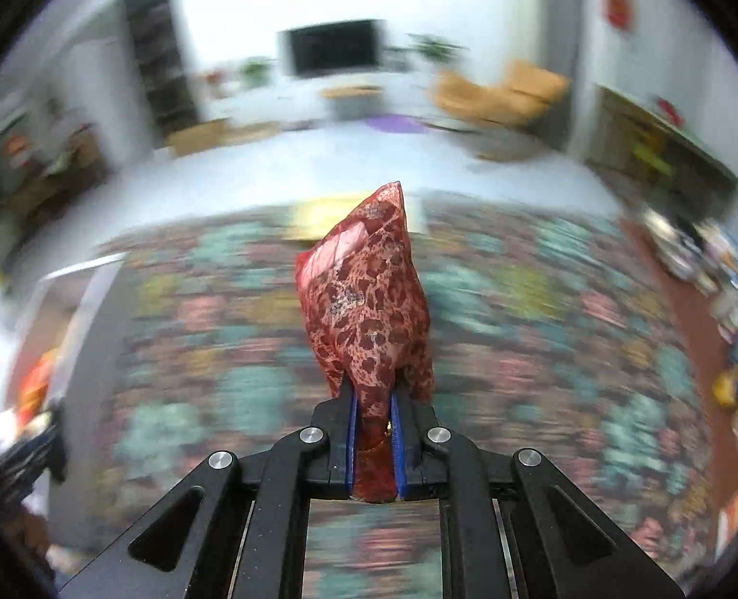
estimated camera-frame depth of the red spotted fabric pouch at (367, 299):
10.8 cm
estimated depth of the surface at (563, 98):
145.5 cm
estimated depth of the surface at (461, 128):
193.3 cm
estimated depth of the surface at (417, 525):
22.8 cm
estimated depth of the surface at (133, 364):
35.8 cm
